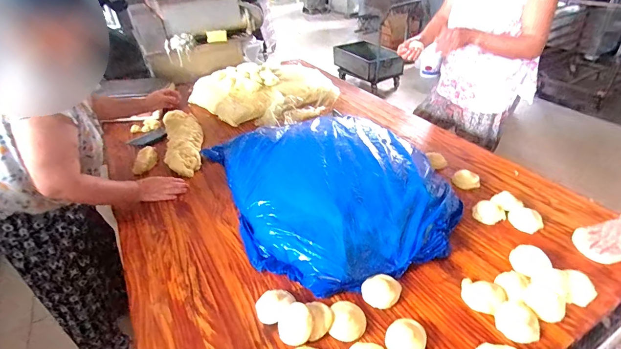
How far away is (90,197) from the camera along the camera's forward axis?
1009mm

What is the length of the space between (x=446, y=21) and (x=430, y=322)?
50.33 inches

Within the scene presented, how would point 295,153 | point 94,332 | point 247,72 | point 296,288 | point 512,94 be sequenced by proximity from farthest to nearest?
point 247,72 → point 512,94 → point 94,332 → point 295,153 → point 296,288

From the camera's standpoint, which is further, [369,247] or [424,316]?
[369,247]

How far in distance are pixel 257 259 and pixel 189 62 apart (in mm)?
1556

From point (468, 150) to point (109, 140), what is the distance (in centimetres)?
143.6

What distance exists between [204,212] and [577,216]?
1061 millimetres

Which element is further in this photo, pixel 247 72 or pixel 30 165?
pixel 247 72

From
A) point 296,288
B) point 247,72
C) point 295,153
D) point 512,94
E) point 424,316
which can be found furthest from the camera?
point 247,72

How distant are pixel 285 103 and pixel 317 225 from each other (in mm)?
859

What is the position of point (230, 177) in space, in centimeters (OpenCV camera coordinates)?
(-26.4, 0.9, 115.0)

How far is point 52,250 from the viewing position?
103.3cm

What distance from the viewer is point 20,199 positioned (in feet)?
2.957

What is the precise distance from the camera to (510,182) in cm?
108.9

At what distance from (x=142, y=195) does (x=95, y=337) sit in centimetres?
59.5

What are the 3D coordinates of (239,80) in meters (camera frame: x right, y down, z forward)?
(-0.359, -0.476, 1.769)

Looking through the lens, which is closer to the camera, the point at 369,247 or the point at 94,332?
the point at 369,247

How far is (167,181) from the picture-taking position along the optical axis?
3.827 ft

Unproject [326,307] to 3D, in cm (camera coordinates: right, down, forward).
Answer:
(3.4, 28.5, 74.7)

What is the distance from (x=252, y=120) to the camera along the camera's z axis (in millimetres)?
1571

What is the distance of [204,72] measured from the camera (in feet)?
6.937

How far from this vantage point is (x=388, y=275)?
809mm

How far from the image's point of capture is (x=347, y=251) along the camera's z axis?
0.804 metres
